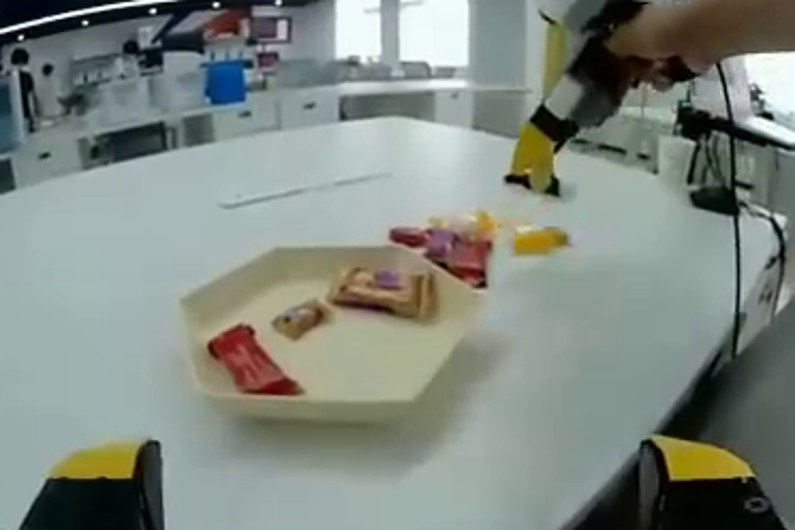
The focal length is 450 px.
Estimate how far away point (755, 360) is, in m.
0.272
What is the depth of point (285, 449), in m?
0.221
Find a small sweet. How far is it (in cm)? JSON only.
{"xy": [304, 317], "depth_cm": 32.2}
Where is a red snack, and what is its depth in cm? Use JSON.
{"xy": [234, 349], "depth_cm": 27.1}
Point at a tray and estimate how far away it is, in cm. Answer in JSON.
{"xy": [362, 366], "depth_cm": 28.4}
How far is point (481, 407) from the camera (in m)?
0.253
